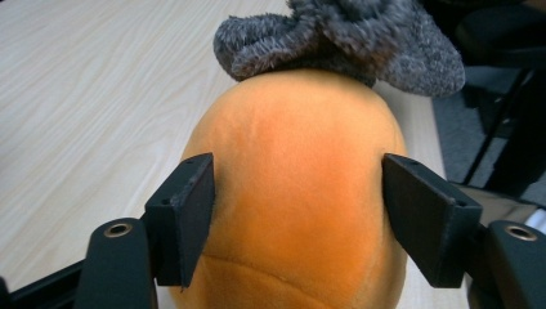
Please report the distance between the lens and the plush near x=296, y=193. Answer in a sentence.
That's 8.6 cm.

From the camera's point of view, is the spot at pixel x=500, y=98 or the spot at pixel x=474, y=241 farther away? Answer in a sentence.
The spot at pixel x=500, y=98 is deeper.

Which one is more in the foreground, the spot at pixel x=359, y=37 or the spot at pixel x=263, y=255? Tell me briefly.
Closer: the spot at pixel x=263, y=255

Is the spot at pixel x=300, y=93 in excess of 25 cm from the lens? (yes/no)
No

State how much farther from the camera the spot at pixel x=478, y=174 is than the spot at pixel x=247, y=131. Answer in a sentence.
The spot at pixel x=478, y=174 is farther by 93.4 cm.

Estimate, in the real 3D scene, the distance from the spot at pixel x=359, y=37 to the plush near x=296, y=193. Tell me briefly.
Roughly 7.0 cm.

